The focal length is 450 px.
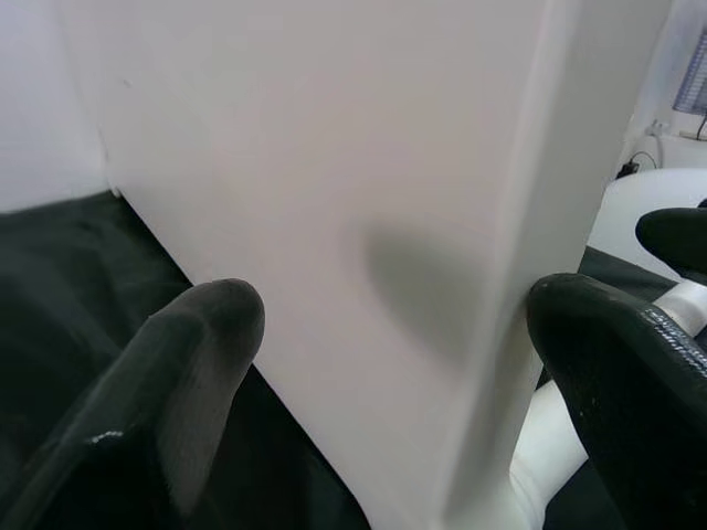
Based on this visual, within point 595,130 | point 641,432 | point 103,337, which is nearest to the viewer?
point 641,432

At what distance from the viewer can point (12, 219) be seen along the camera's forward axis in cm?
40.1

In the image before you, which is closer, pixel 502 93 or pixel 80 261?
pixel 502 93

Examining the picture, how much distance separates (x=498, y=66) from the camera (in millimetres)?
81

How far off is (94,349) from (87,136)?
219mm

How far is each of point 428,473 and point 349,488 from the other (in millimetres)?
96

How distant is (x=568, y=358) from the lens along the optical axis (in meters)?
0.084

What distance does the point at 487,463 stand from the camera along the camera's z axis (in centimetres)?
13.7

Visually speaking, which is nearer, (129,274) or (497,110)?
(497,110)

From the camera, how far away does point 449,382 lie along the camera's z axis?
4.64 inches

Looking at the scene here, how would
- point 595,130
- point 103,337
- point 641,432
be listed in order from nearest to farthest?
point 641,432 < point 595,130 < point 103,337

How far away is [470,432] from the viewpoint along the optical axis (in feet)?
0.399

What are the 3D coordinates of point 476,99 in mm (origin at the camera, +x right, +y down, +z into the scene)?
(23, -31, 86)

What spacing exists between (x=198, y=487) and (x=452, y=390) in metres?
0.069

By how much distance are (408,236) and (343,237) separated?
0.030m

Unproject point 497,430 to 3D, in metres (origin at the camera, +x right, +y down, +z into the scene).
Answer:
(0.040, 0.048, 0.128)

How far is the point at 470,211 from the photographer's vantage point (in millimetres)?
95

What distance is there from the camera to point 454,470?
0.131 m

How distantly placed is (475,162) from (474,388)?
0.056 meters

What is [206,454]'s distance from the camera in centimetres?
7.3

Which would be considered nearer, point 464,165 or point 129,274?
point 464,165

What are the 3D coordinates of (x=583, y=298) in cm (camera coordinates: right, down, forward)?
(4.1, 0.7, 8.1)

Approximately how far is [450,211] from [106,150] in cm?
41.3
